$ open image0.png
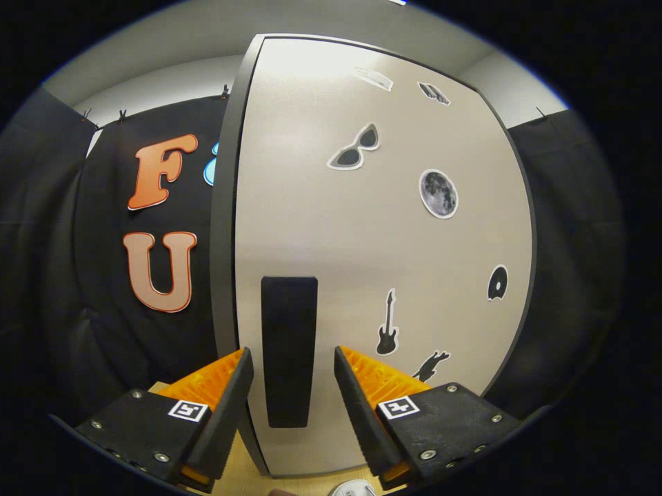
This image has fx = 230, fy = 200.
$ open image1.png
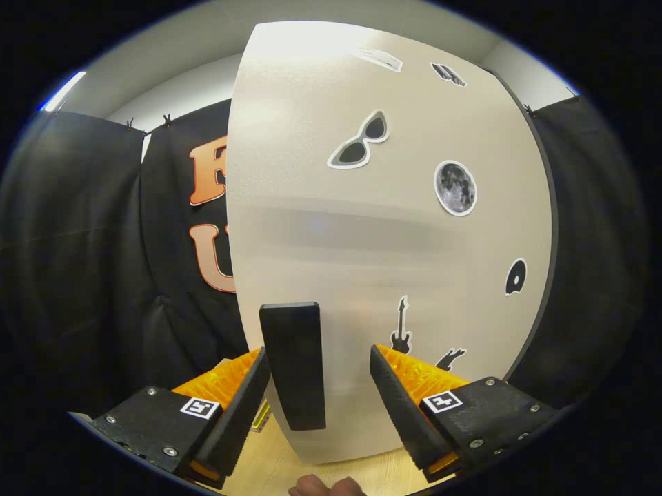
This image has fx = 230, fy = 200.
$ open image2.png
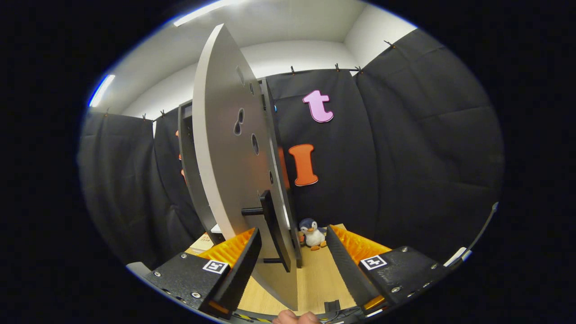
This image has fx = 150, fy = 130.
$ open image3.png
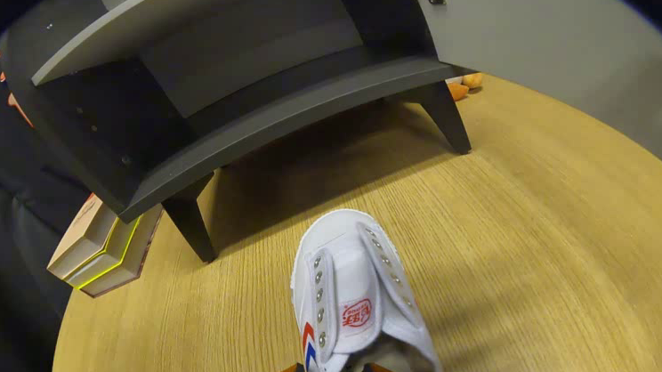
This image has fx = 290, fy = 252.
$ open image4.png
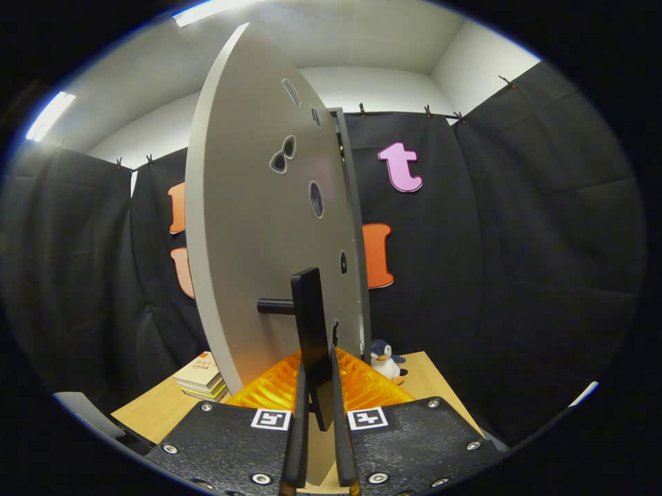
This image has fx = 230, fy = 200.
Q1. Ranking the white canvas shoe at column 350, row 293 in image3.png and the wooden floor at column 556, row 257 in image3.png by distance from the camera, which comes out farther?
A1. The wooden floor.

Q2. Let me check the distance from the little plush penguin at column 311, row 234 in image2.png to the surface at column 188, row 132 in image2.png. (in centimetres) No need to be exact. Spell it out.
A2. Eighty-six centimetres.

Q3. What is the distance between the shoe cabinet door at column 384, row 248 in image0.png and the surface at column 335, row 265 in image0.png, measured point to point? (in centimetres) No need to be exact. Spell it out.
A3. Four centimetres.

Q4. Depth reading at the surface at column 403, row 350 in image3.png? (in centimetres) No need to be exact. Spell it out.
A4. Thirteen centimetres.

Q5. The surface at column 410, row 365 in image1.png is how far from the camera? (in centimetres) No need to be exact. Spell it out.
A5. Eleven centimetres.

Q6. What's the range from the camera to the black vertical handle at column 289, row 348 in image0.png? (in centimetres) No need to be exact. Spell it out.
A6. Twelve centimetres.

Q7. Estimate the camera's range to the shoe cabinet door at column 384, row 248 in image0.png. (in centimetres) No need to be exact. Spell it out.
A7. Sixteen centimetres.

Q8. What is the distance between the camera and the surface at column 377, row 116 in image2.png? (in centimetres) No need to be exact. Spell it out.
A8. Eighty-seven centimetres.

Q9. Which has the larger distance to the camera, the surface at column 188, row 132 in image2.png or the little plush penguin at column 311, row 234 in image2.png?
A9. The little plush penguin at column 311, row 234 in image2.png.

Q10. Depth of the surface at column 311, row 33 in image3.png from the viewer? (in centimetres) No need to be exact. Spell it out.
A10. Forty-eight centimetres.

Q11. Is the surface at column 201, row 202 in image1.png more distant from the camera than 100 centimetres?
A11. No.

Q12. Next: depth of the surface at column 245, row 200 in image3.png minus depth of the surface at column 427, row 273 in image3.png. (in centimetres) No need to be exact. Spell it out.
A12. Seventeen centimetres.

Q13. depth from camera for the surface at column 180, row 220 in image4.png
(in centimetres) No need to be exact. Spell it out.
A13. Eighty-six centimetres.

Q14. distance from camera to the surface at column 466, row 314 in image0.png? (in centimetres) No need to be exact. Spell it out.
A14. Eighteen centimetres.

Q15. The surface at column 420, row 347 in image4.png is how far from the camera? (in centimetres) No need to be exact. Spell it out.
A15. Ninety-one centimetres.

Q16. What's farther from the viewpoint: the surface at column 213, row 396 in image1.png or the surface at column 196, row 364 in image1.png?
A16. The surface at column 196, row 364 in image1.png.

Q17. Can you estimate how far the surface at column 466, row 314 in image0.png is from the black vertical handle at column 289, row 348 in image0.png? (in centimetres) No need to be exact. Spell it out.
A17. Seventeen centimetres.

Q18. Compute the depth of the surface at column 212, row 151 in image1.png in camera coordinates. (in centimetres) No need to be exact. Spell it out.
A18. Sixty-eight centimetres.

